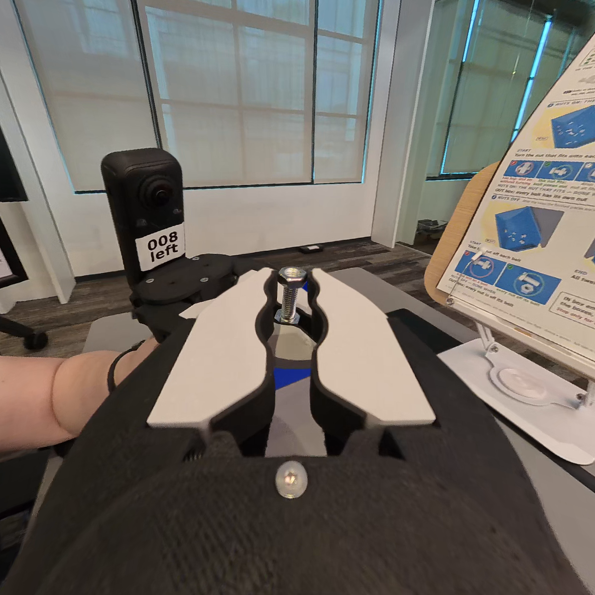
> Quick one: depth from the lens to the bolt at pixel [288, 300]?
149 millimeters
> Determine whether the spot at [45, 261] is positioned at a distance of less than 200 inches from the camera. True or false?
True
